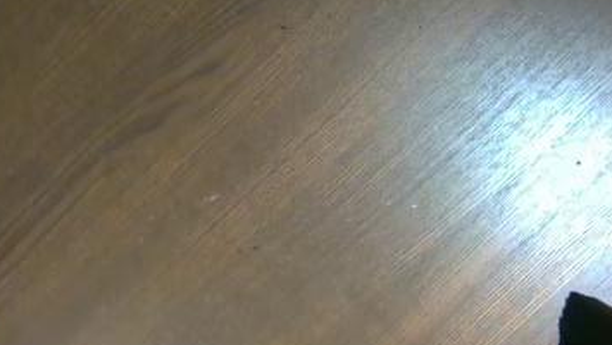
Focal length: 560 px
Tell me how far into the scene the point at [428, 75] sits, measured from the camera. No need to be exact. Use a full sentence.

The z-distance from the camera to the point at [428, 75] is 369 mm.

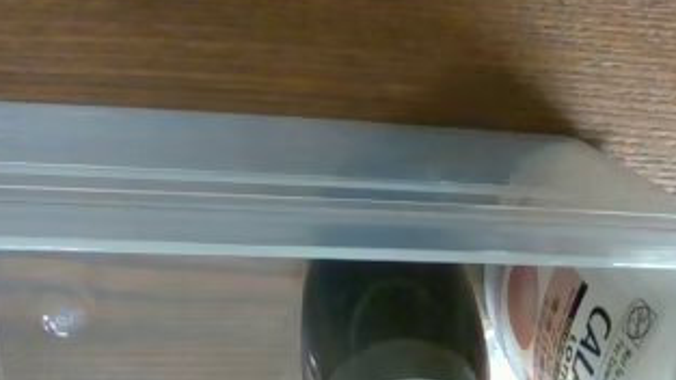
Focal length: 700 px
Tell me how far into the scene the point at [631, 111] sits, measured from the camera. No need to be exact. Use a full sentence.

The z-distance from the camera to the point at [631, 111] is 184 mm.

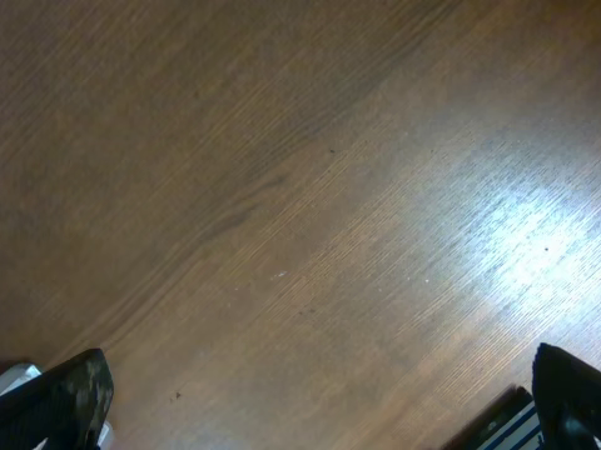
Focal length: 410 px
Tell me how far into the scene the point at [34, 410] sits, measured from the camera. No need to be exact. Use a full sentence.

The z-distance from the camera to the point at [34, 410] is 65 mm.

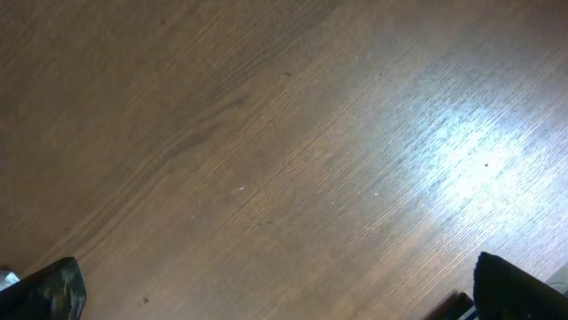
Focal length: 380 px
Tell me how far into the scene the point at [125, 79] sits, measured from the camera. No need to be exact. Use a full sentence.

The z-distance from the camera to the point at [125, 79] is 330 mm.

